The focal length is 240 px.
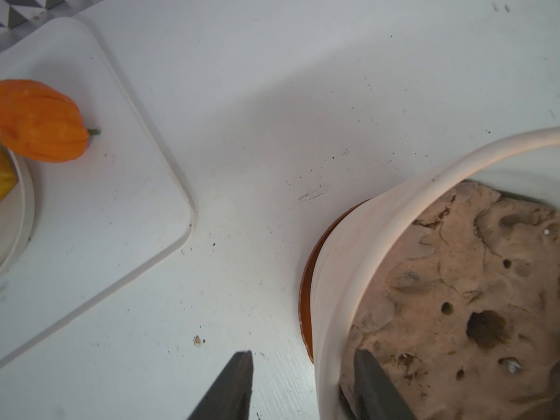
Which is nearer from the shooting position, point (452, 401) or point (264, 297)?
point (452, 401)

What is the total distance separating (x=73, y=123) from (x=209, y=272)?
0.180 m

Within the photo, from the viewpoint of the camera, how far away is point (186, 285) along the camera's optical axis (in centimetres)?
24.2

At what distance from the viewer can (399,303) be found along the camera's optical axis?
126mm

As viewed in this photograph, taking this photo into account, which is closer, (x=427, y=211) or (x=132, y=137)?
(x=427, y=211)

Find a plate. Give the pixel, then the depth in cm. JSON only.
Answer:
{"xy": [23, 218], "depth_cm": 23.7}

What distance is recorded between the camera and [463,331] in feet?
0.409

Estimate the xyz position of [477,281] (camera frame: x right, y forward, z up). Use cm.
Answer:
(10.7, 12.5, -3.6)

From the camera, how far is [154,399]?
0.782 ft

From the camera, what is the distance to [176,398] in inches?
9.35

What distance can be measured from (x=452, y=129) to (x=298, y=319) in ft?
0.803

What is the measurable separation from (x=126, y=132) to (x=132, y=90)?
4.6cm

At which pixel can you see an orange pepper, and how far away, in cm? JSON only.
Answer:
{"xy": [39, 121], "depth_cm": 20.0}

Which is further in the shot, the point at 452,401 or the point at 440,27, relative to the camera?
the point at 440,27

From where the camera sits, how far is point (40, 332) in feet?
0.811

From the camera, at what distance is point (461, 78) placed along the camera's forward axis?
254 mm

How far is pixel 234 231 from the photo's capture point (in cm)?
24.2

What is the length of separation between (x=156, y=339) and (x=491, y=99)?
0.426 m

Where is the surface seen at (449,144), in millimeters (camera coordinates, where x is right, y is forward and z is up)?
(177, 248, 64)

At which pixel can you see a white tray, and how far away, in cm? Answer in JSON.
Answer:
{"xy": [119, 189], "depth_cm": 25.6}
